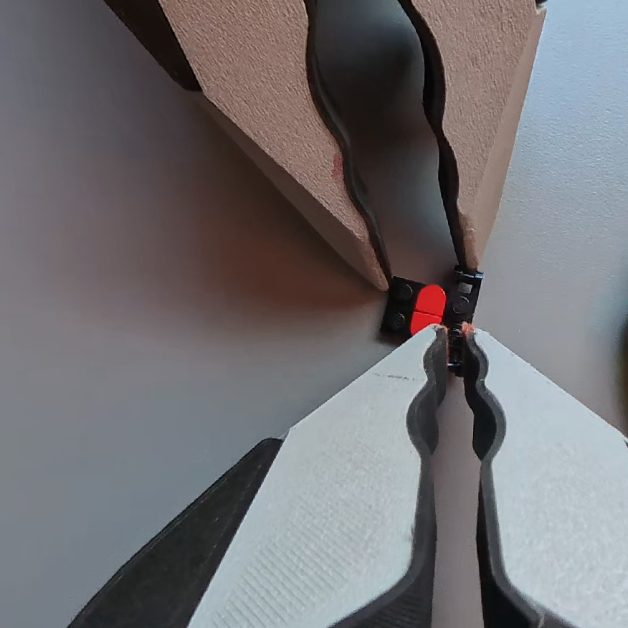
Input: Is it more than 30 cm from the camera to the spot at pixel column 500, row 145? (Y/N)
Output: N.
Input: what is distance of the spot at pixel column 458, row 138 to the camera
Output: 12.4 cm.
Input: Based on this photo, what's the distance between the spot at pixel column 500, row 145 and the spot at pixel column 347, row 404?
Output: 6.8 cm.
Input: Report the point-to-point distance between the spot at pixel column 527, row 257 and the spot at pixel column 458, row 138.
Output: 4.7 cm.
Input: Estimate the distance that separates the spot at pixel column 198, row 367 and the spot at pixel column 16, row 581.
Output: 7.9 cm.
Input: Range to the spot at pixel column 198, row 367?
Output: 17.4 cm.
